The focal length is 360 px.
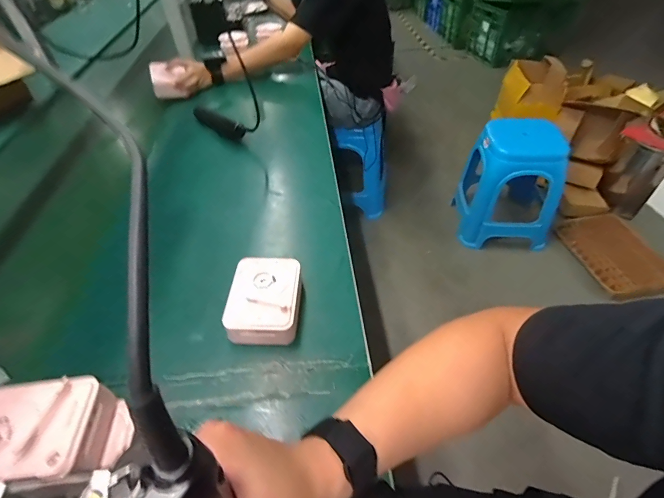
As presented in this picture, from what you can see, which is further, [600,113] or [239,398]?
[600,113]

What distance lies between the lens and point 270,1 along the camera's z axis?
1385mm

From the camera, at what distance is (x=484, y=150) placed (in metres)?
1.444

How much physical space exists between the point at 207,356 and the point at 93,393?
0.476 ft

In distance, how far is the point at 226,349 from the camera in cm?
50.5

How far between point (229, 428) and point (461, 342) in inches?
8.35

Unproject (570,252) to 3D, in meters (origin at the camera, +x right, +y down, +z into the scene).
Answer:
(1.018, 0.016, 1.519)

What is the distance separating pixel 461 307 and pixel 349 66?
3.231 ft

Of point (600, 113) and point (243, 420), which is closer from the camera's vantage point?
point (243, 420)

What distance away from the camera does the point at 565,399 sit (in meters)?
0.265

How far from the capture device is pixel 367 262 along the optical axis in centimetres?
152.6

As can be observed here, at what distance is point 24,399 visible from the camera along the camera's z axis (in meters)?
0.379

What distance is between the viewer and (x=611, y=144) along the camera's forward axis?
1551 mm

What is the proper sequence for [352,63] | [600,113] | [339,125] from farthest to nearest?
1. [600,113]
2. [339,125]
3. [352,63]

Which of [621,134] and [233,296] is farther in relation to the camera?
[621,134]

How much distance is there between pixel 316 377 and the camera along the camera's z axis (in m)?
0.476

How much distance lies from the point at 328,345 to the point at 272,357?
3.14 inches

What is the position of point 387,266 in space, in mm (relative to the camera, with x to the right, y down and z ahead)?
(238, 76, 1517)

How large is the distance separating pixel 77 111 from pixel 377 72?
3.428 feet

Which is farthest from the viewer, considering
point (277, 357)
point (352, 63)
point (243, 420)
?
point (352, 63)

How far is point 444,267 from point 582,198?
0.848 metres

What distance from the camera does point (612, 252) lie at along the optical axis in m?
1.487

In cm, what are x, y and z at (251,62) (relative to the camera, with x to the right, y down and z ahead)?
(-24.1, -56.2, 107.2)
